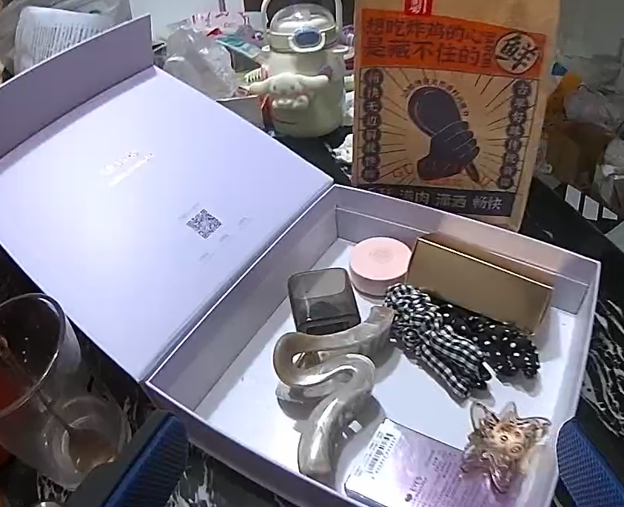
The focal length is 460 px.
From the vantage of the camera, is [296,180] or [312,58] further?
[312,58]

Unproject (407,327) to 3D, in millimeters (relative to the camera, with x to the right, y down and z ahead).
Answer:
(63, 49, 296)

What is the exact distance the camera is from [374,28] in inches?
11.67

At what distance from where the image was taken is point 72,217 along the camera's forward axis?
0.942 feet

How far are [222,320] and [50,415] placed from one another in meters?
0.129

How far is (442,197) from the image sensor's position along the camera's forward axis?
373 millimetres

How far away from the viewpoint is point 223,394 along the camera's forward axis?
0.962ft

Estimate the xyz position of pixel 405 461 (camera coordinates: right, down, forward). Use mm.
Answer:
(50, 115, 228)

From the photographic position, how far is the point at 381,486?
21.9 centimetres

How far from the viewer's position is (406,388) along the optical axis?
282 millimetres

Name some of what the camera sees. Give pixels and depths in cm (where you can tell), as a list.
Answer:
- amber flower clip [506, 440]: 20.5 cm
- glass [23, 377]
- brown paper bag [443, 109]: 32.9 cm
- smoky cube [323, 293]: 30.7 cm
- cream kettle-shaped bottle [300, 80]: 49.0 cm
- pink round compact [380, 257]: 34.9 cm

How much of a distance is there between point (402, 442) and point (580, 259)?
18.0 cm

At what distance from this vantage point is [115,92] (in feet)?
1.206

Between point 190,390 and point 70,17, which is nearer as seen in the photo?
point 190,390

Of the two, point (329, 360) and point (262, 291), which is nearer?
point (329, 360)

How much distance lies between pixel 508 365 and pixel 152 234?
0.253 meters

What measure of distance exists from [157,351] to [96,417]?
0.181ft

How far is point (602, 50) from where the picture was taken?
1.745 metres
